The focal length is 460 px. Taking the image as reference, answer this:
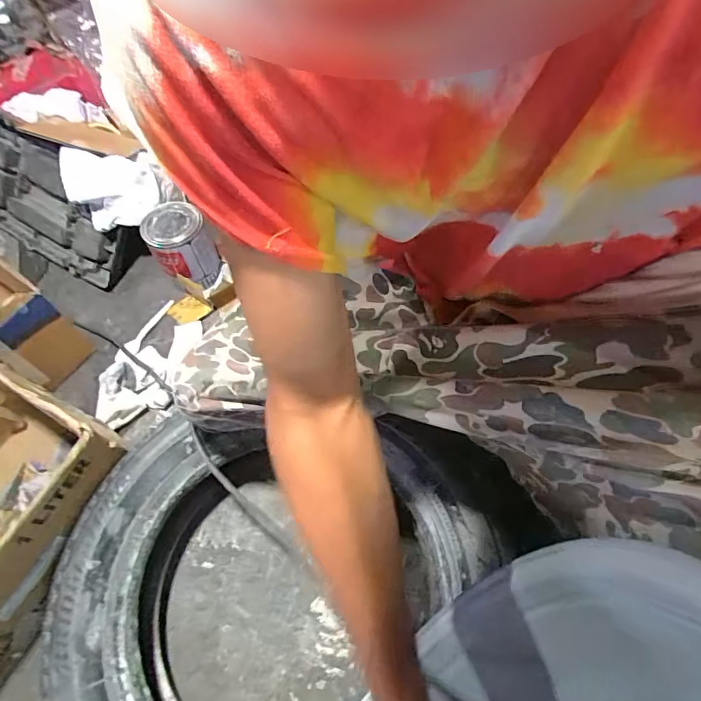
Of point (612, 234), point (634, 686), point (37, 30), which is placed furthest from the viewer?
point (37, 30)

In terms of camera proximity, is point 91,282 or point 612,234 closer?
point 612,234

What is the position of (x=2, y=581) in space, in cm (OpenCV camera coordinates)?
(-38.6, 25.6, 50.4)

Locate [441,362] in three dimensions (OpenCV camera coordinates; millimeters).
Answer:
(80, 11, 401)

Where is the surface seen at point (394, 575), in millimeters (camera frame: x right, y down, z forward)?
(32, 166, 336)

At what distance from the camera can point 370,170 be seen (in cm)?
24.1

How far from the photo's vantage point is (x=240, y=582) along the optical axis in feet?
2.075

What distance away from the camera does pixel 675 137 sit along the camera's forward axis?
0.197 m

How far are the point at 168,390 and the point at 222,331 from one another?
0.945 ft

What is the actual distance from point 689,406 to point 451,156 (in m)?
0.218

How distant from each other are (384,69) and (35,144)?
94.2 cm

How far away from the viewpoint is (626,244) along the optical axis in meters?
0.347

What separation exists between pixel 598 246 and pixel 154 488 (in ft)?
1.812

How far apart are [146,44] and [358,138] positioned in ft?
0.320

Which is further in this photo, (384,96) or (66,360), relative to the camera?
(66,360)

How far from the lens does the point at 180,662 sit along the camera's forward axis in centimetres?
58.9

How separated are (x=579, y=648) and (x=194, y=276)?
0.750 meters

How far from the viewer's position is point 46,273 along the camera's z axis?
87.1cm

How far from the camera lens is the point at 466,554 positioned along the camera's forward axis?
20.59 inches

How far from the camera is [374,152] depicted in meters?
0.229

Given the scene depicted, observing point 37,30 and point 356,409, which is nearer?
point 356,409

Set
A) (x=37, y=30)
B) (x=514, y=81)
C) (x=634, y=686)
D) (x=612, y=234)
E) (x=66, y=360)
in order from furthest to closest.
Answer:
1. (x=37, y=30)
2. (x=66, y=360)
3. (x=634, y=686)
4. (x=612, y=234)
5. (x=514, y=81)

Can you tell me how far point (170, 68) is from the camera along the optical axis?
19.4 cm
